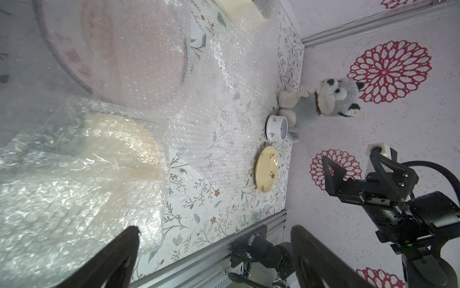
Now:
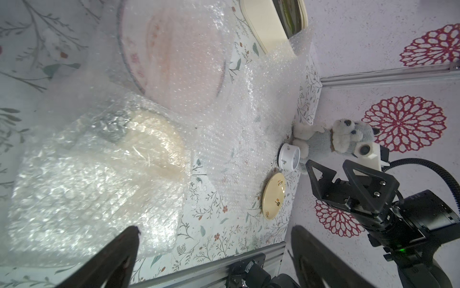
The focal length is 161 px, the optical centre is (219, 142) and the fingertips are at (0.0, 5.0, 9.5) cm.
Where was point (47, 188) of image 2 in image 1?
[0, 217]
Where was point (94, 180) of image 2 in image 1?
[57, 197]
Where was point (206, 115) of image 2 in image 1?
[172, 103]
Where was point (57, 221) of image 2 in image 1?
[23, 247]
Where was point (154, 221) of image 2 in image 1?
[134, 222]
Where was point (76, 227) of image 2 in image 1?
[47, 247]
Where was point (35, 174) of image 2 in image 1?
out of view
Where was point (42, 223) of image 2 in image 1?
[6, 252]
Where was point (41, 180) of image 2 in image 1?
out of view
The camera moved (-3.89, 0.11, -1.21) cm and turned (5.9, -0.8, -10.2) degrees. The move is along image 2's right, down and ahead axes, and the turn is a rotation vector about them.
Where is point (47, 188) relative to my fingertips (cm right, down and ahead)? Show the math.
Same point in image 1: (0, 217)
Lens distortion: small
Without the rotation = (0, 217) rotated by (-5.9, 0.8, 10.2) degrees = (-14, 195)
Disparity in x = -14 - 47 = -61 px
Pixels from centre = -14 - 219 = -233 px
Depth = (focal length * move right - pixels from centre * move ahead) / disparity = (161 * (-3.89) - (-233) * (-1.21)) / (-61) = (-626.29 - 281.93) / (-61) = -908.22 / (-61) = 14.9 cm
Right of the camera ~ -16.0 cm
Down from the camera ~ 4.0 cm
Offset = (right, down, depth) - fingertips = (-16.0, 4.0, 14.9) - (0.0, 5.0, 9.5) = (-16.0, -1.0, 5.4) cm
Between the fingers? no
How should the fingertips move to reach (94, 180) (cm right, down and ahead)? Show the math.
Same point in image 1: (57, 197)
Lens distortion: small
Without the rotation = (57, 197) rotated by (-5.9, 0.8, 10.2) degrees = (48, 185)
Disparity in x = 48 - 94 = -46 px
Pixels from centre = 48 - 219 = -171 px
Depth = (focal length * move right - pixels from centre * move ahead) / disparity = (161 * (-3.89) - (-171) * (-1.21)) / (-46) = (-626.29 - 206.91) / (-46) = -833.2 / (-46) = 18.1 cm
Right of the camera ~ -13.9 cm
Down from the camera ~ 4.0 cm
Offset = (right, down, depth) - fingertips = (-13.9, 4.0, 18.1) - (0.0, 5.0, 9.5) = (-13.9, -1.0, 8.6) cm
Between the fingers? no
